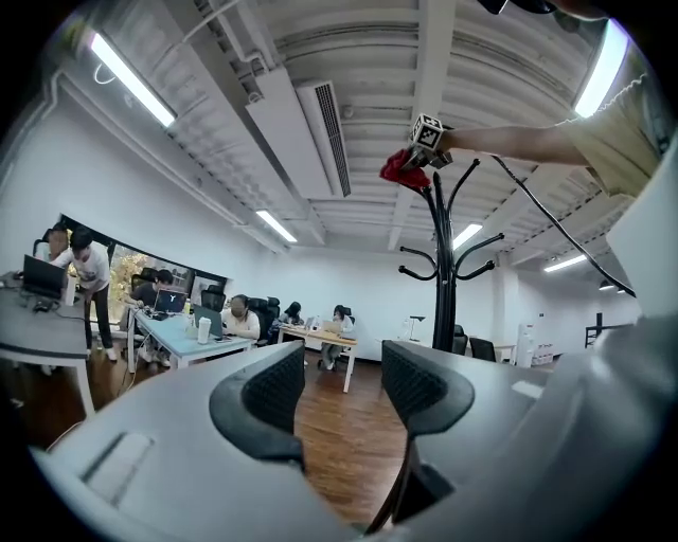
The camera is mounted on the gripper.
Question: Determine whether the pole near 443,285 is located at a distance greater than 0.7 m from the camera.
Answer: Nope

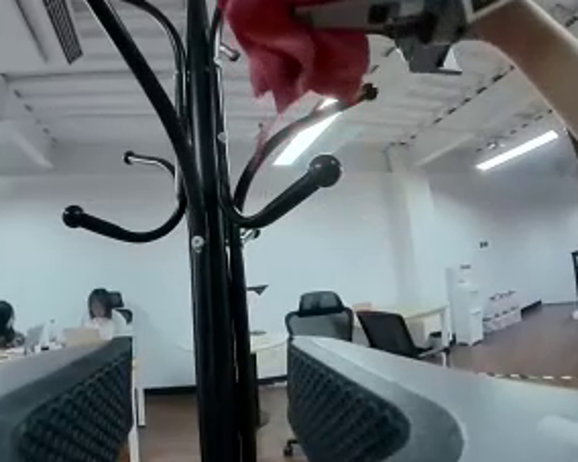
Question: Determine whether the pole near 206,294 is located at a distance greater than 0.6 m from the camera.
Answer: Nope

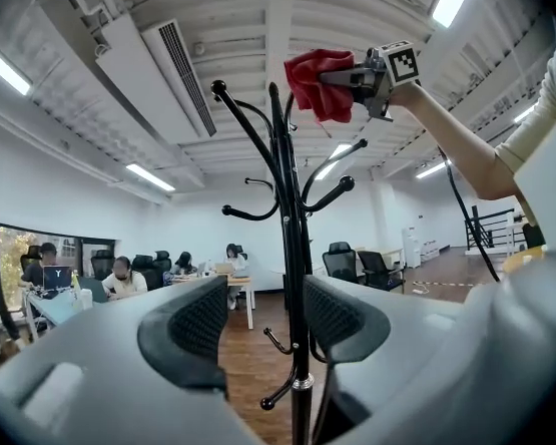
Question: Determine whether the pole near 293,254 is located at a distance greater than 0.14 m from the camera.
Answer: Yep

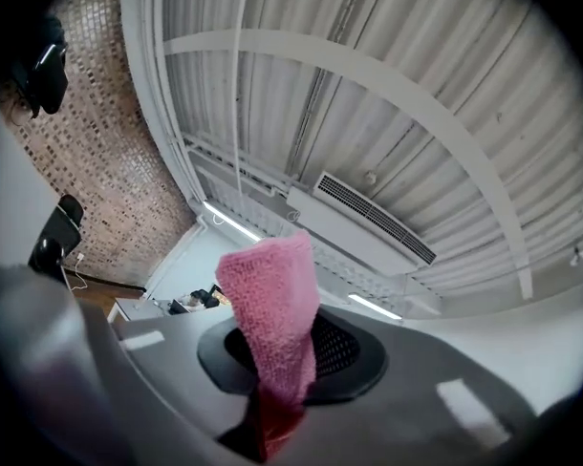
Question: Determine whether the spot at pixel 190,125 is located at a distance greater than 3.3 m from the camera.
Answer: Nope

